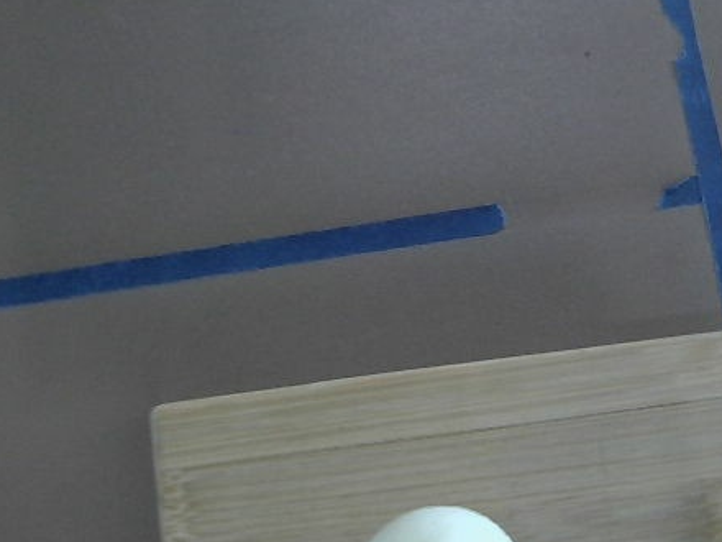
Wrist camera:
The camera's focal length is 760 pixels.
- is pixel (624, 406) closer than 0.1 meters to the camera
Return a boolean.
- False
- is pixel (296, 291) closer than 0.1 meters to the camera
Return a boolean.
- False
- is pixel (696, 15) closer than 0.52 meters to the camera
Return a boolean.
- True
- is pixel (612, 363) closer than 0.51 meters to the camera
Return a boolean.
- True
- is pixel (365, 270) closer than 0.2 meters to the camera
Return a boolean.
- False
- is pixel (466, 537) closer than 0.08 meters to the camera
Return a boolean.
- False
